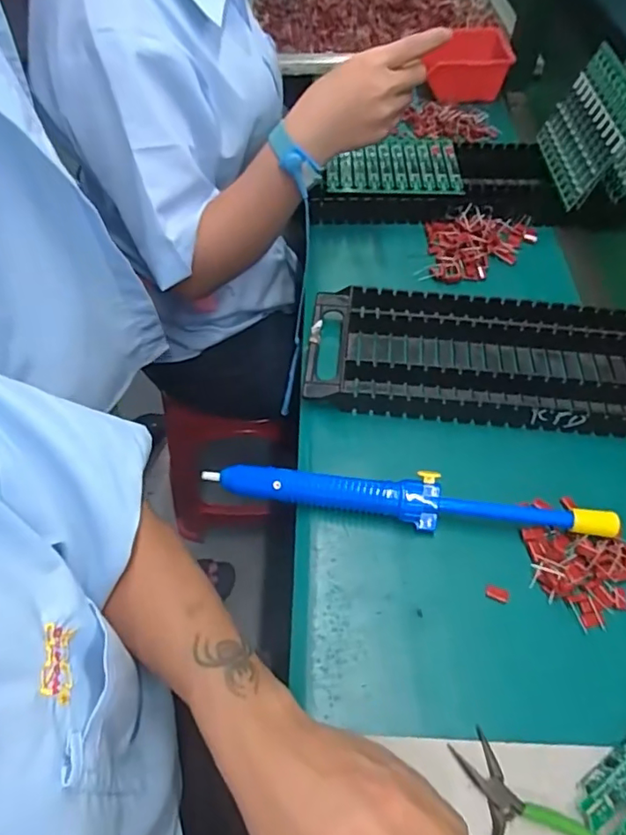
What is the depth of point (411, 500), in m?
0.41
